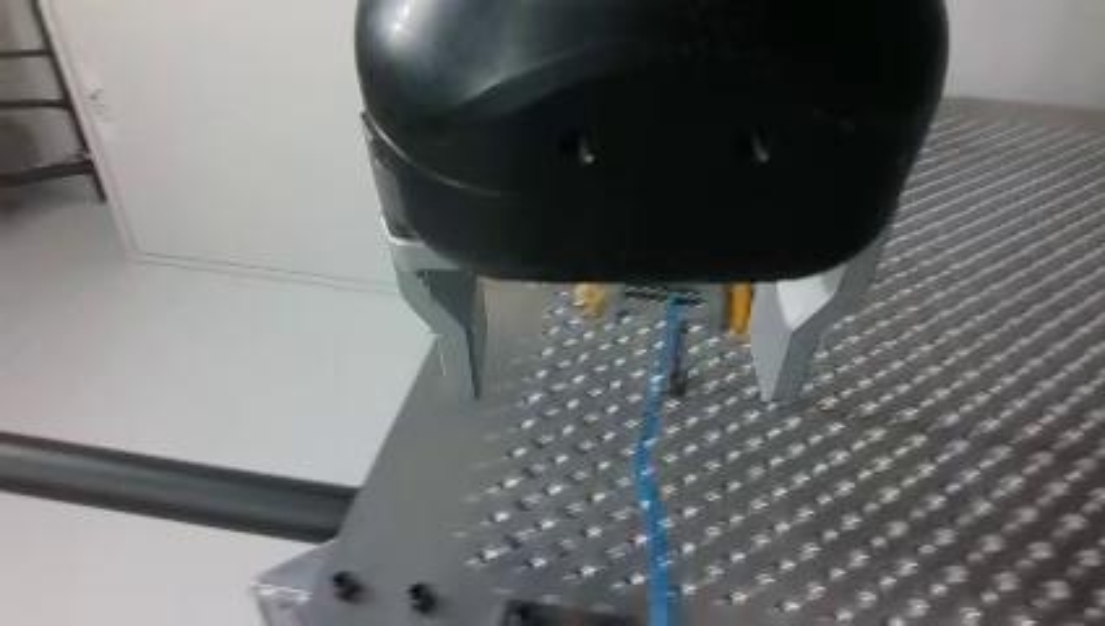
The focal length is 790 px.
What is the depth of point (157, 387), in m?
1.43
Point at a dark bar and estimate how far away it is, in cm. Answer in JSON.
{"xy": [293, 509], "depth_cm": 38.2}
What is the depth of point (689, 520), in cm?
34.7
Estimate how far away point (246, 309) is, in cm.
162.2
